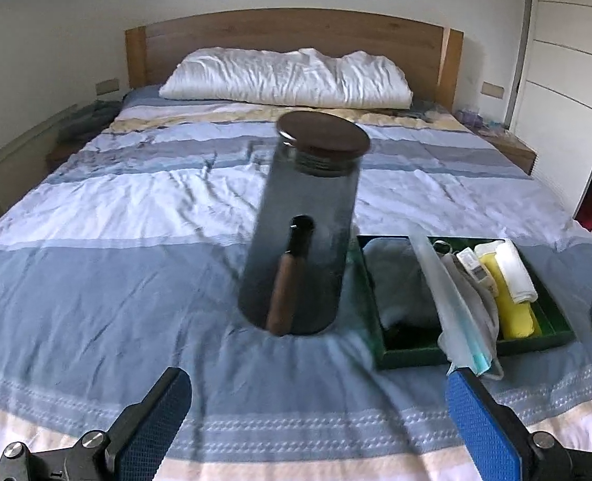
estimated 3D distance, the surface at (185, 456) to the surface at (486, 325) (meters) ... 0.344
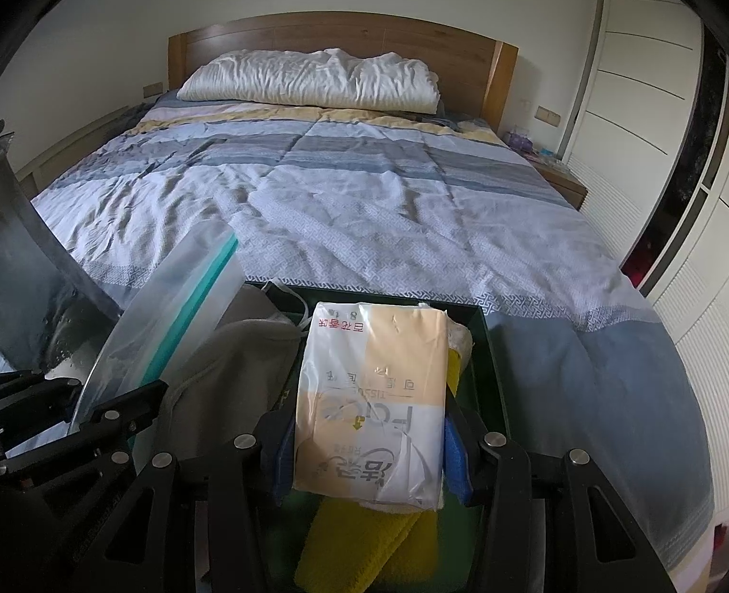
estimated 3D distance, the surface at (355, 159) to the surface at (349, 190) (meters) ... 0.159
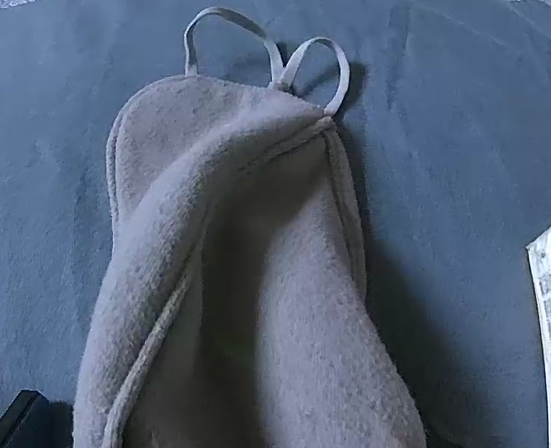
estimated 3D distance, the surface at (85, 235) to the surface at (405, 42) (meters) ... 0.149
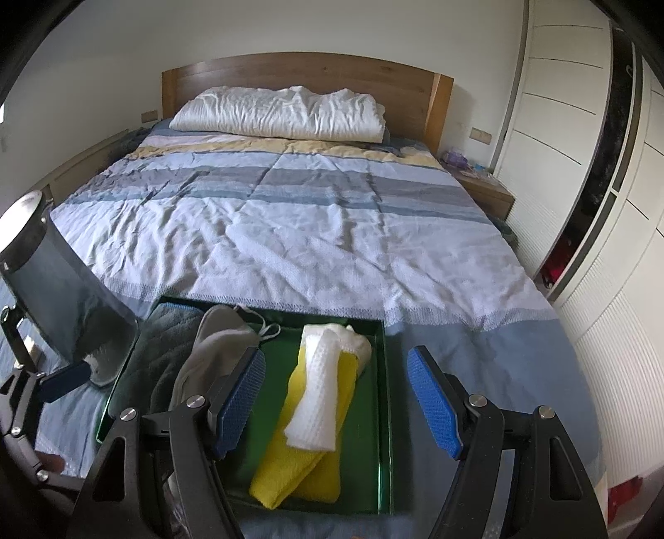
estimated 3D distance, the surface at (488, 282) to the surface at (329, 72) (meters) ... 1.388
